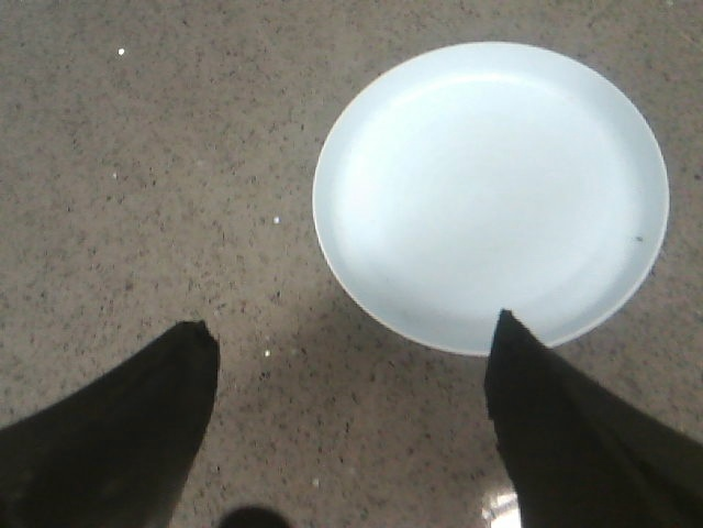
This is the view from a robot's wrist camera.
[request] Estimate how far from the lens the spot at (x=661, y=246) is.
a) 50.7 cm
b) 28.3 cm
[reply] b) 28.3 cm
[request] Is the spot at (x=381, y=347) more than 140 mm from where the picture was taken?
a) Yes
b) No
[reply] a) Yes
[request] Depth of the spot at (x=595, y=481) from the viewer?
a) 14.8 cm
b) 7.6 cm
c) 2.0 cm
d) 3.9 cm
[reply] b) 7.6 cm
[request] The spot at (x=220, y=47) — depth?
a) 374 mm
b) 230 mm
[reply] a) 374 mm
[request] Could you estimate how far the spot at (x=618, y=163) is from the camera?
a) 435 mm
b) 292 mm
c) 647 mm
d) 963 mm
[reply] b) 292 mm
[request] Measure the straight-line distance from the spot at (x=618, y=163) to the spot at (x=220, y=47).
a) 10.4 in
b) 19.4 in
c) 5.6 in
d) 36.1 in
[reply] a) 10.4 in
